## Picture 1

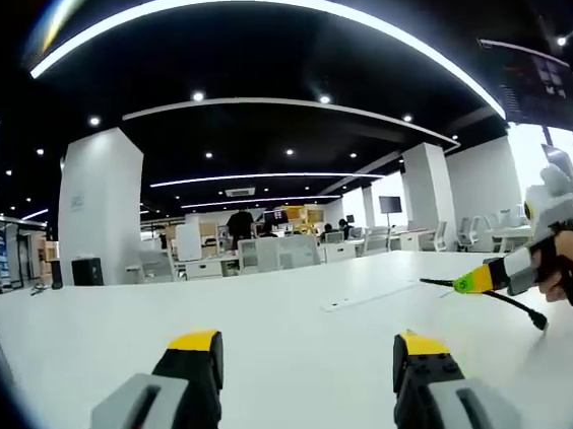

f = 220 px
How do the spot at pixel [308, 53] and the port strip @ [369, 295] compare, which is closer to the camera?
the port strip @ [369, 295]
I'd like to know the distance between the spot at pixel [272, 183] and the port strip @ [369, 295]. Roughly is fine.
5.2 meters
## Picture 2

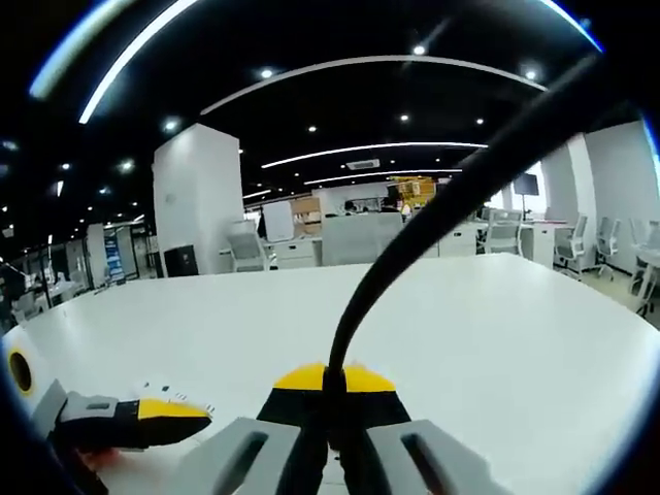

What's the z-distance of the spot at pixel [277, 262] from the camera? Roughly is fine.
2.2 meters
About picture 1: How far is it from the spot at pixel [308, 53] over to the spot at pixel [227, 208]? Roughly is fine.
4.5 meters
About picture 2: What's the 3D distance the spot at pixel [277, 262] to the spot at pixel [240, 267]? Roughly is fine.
0.5 meters
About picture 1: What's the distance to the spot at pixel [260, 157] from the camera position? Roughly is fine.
4.8 meters
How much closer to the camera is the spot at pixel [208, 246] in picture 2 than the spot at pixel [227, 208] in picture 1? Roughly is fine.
3.2 meters
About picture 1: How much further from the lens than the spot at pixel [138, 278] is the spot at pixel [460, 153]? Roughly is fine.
1.7 meters
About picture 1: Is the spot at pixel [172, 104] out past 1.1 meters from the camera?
yes
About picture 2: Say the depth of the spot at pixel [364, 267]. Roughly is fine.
0.6 meters
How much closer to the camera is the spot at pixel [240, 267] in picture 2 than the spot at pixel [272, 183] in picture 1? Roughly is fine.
3.2 meters
